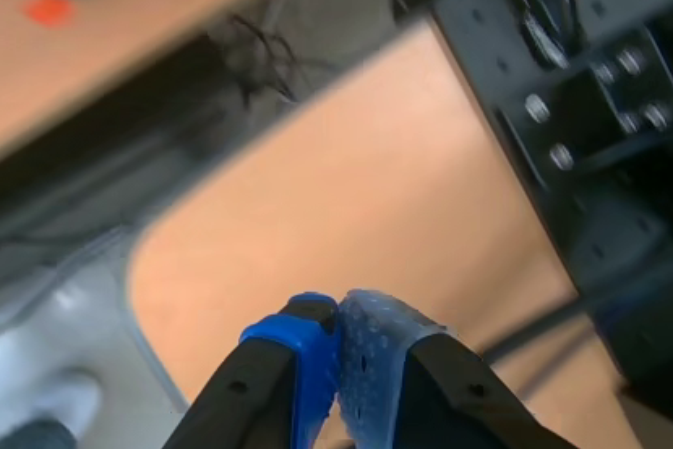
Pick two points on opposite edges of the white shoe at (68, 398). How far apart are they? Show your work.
Real span ≈ 11.7 cm
Edges: (41, 386), (98, 413)
Span in pixels = sqrt((98 - 41)^2 + (413 - 386)^2) = 63 px
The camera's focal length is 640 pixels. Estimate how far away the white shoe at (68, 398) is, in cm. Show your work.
Depth = focal length * real span / span in pixels = 640 * 11.7 / 63 = 118.9 cm
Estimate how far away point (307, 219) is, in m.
0.37
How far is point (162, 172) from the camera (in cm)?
70.2
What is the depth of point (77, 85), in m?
0.38
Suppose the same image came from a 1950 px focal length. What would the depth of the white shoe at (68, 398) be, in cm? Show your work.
Depth = focal length * real span / span in pixels = 1950 * 11.7 / 63 = 362.1 cm
